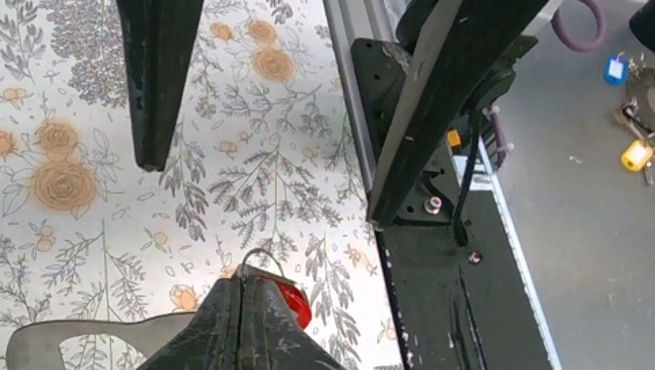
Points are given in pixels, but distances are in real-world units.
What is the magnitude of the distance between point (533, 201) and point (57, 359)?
0.421 m

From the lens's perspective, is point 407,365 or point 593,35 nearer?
point 407,365

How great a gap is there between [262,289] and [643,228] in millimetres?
552

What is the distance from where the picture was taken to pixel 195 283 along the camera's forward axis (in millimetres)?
388

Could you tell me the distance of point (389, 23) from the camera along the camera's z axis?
61.9cm

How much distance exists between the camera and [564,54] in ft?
2.298

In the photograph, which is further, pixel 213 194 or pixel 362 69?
pixel 362 69

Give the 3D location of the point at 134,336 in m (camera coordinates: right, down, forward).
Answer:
(-0.122, 0.096, 0.353)

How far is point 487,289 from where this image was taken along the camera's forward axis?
474 mm

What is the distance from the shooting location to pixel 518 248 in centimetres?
51.2

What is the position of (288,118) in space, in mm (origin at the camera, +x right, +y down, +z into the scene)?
(-35, -56, 501)

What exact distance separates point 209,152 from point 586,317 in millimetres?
335

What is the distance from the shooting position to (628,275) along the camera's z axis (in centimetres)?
54.2

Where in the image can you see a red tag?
(290, 296)

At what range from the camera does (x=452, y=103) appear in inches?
5.09

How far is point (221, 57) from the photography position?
0.511 metres

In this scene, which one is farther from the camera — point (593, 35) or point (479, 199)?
point (593, 35)

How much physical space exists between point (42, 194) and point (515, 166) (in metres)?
0.415
